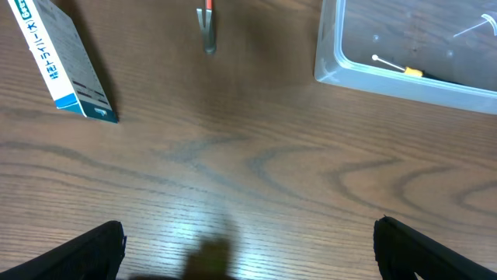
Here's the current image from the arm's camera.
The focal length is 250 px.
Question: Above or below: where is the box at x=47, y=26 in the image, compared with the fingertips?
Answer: above

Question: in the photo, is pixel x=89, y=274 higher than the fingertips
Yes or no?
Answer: no

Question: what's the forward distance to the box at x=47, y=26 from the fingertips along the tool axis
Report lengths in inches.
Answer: 8.1 in

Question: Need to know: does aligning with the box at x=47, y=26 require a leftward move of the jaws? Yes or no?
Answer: yes

